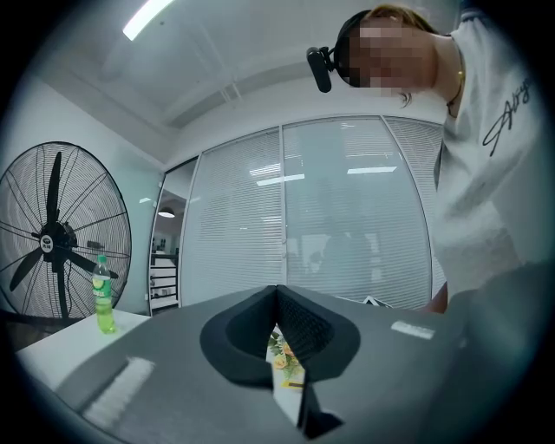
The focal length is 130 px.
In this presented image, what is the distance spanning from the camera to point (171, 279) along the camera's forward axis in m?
1.895

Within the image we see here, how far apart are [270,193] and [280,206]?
0.485 feet

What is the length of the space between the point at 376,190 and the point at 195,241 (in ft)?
5.425

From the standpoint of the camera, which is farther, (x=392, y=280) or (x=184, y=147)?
(x=184, y=147)

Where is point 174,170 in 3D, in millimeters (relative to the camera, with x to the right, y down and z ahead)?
(-1673, -823, 1737)

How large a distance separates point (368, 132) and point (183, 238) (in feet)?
7.106

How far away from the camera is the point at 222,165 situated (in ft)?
4.367

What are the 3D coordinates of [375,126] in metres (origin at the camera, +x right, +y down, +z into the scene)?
(0.970, -0.934, 0.939)

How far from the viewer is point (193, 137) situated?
1720mm

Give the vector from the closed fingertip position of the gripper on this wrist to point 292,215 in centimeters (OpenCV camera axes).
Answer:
(10.5, -9.2, 84.8)

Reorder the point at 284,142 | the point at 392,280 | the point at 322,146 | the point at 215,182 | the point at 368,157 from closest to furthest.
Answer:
the point at 392,280 → the point at 368,157 → the point at 322,146 → the point at 284,142 → the point at 215,182

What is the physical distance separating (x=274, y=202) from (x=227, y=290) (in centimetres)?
81.0

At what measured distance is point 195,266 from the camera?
1.107 metres

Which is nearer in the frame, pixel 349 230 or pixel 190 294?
pixel 349 230

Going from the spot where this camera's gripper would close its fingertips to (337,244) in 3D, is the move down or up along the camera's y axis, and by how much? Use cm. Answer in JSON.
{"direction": "down", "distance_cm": 10.3}

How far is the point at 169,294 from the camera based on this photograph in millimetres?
1799

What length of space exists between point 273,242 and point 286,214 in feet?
0.747

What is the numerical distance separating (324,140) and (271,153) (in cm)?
50.9

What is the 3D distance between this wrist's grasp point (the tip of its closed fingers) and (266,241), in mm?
867

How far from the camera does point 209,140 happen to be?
1.529m

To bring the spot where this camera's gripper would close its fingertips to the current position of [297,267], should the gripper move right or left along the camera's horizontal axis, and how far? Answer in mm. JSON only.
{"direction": "right", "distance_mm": 131}

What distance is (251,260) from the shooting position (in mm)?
962

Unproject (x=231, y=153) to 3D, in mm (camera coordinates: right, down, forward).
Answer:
(-510, -753, 1335)

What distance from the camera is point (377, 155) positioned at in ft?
2.877

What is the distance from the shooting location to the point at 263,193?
1079 mm

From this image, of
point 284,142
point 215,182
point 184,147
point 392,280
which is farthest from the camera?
point 184,147

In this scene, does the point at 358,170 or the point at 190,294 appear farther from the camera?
the point at 190,294
